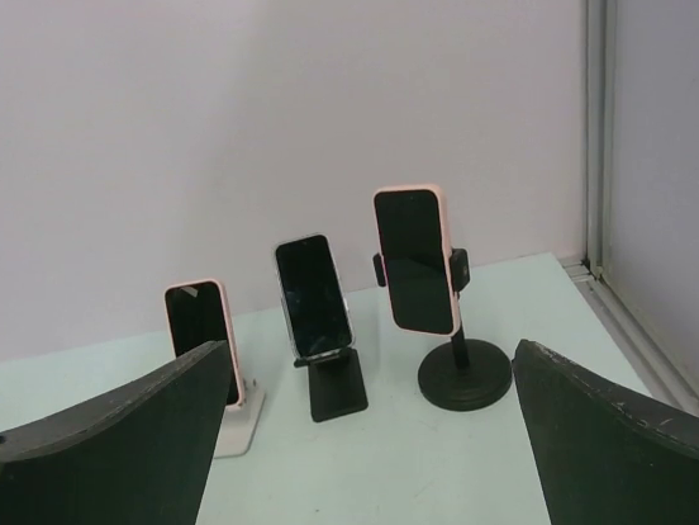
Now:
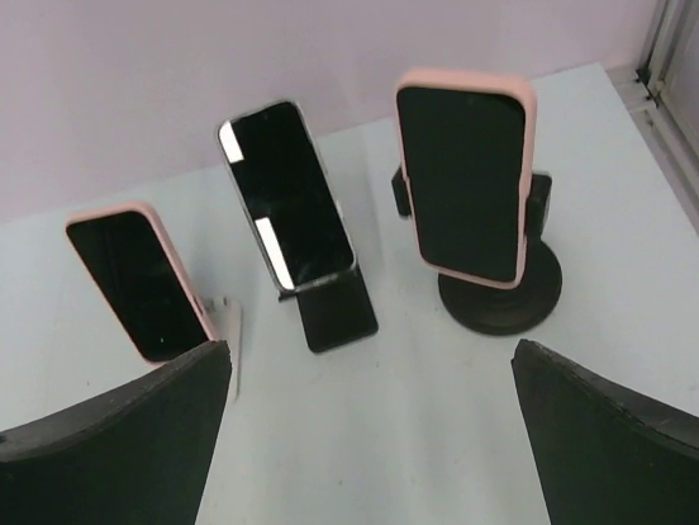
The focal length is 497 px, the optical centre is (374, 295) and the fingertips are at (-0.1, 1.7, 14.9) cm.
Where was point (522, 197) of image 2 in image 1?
[445, 256]
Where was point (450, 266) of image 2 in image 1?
[413, 328]
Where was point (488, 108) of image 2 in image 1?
[420, 201]
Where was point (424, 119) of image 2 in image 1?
[389, 214]
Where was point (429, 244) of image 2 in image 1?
[399, 310]
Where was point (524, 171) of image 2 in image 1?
[444, 239]
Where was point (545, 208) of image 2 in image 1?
[464, 267]
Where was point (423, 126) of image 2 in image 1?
[388, 219]
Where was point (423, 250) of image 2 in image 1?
[396, 317]
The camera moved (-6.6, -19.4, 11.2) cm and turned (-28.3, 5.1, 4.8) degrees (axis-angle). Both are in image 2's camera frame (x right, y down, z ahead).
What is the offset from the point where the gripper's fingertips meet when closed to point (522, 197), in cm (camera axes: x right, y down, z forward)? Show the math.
Same point in image 1: (445, 256)
Lens distortion: small
Without the rotation = (445, 256) rotated by (28.3, -5.1, -4.8) degrees = (393, -29)
Disparity in y = -29 - 197 = -226 px
Pixels from centre = -29 - 295 = -324 px
Depth = (focal length * move down - pixels from centre * move ahead) / disparity = (497 * (-19.4) - (-324) * 11.2) / (-226) = (-9641.8 - (-3628.8)) / (-226) = -6013 / (-226) = 26.6 cm
Right of the camera = (x - centre x) * depth / focal length = (522 - 374) * 26.6 / 497 = 7.9 cm
Down from the camera = (y - centre y) * depth / focal length = (197 - 295) * 26.6 / 497 = -5.2 cm
Offset = (right, down, depth) - fingertips = (7.9, -5.2, 26.6) - (-0.1, 1.7, 14.9) = (8.0, -6.9, 11.7) cm
Between the fingers? no
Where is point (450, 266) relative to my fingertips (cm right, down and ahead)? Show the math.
Same point in image 1: (413, 328)
Lens distortion: small
Without the rotation = (413, 328) rotated by (28.3, -5.1, -4.8) degrees = (361, 67)
Disparity in y = 67 - 266 = -199 px
Pixels from centre = 67 - 295 = -228 px
Depth = (focal length * move down - pixels from centre * move ahead) / disparity = (497 * (-19.4) - (-228) * 11.2) / (-199) = (-9641.8 - (-2553.6)) / (-199) = -7088.2 / (-199) = 35.6 cm
Right of the camera = (x - centre x) * depth / focal length = (450 - 374) * 35.6 / 497 = 5.4 cm
Down from the camera = (y - centre y) * depth / focal length = (266 - 295) * 35.6 / 497 = -2.1 cm
Offset = (right, down, depth) - fingertips = (5.4, -2.1, 35.6) - (-0.1, 1.7, 14.9) = (5.5, -3.8, 20.7) cm
Between the fingers? no
